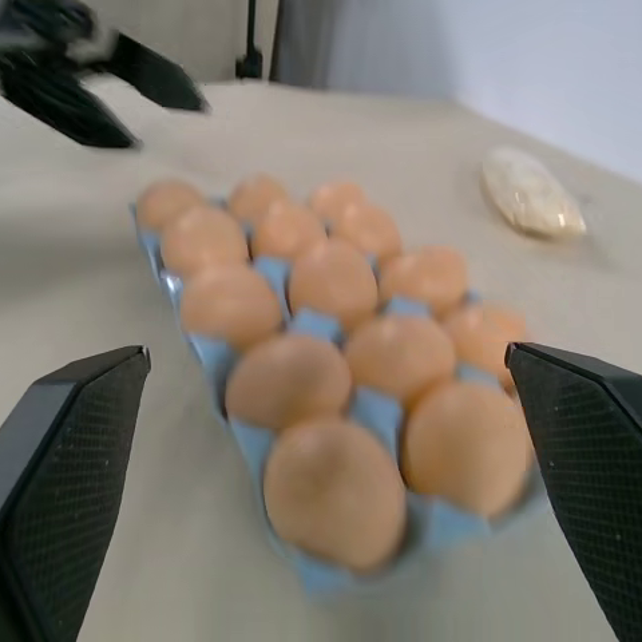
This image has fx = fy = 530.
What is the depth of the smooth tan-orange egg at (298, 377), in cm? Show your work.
True span ≈ 4.5 cm
Opposite edges: (225, 400), (345, 363)
Apparent span = √((345 - 225)² + (400 - 363)²) = 126 px
Depth = focal length × true span / apparent span = 530 × 4.5 / 126 = 18.9 cm
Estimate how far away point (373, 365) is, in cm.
20.2
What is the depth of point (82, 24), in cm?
27.3
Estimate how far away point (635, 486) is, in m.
0.066
